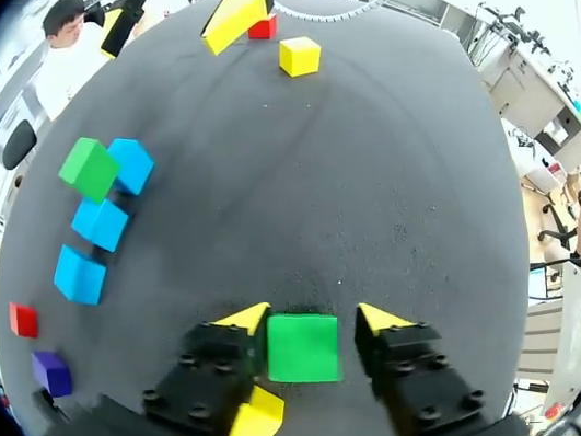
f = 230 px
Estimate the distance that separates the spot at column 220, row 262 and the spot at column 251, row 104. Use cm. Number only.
13.5
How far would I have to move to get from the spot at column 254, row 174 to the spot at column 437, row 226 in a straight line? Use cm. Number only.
13.4
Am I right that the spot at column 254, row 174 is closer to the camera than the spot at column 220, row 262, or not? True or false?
False.
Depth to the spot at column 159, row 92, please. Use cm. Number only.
20.0
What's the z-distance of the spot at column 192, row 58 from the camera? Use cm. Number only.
22.5
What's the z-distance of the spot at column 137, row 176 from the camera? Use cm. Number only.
14.3
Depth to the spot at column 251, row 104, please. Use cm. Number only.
18.3
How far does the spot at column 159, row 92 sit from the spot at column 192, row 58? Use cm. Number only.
7.2
